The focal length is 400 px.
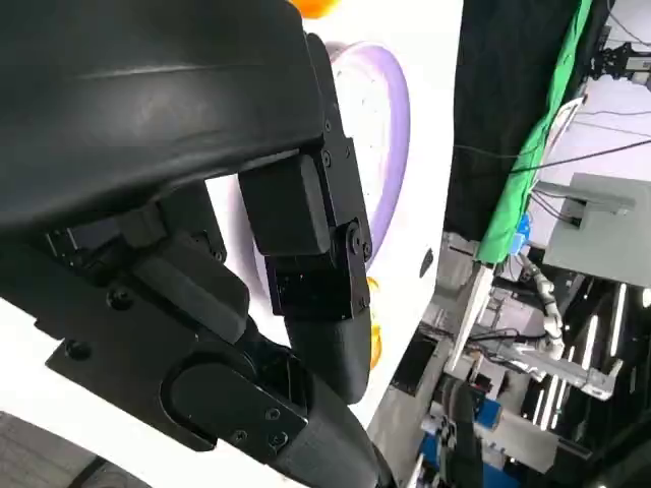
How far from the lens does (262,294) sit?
28.5 centimetres
